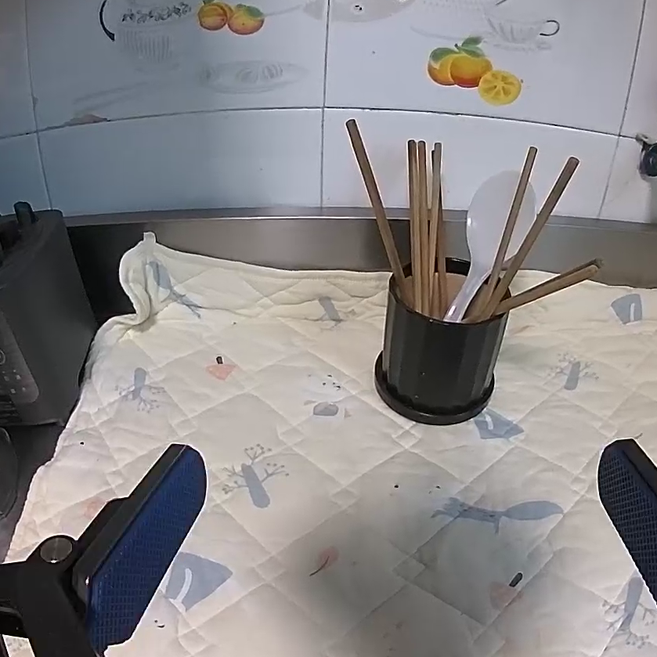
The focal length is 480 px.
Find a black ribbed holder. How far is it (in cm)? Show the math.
Location: (435, 367)
Edge pixels: (383, 345), (494, 366)
Size in pixels = √((494 - 383)² + (366 - 345)²) = 113 px
True size ≈ 9.7 cm
Depth = focal length × true size / size in pixels = 480 × 9.7 / 113 = 41.2 cm
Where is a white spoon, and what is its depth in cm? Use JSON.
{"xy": [492, 200], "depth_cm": 43.4}
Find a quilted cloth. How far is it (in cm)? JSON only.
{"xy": [383, 597], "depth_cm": 28.3}
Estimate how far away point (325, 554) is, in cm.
30.7
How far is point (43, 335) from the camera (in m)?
0.337
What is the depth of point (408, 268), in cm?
43.6
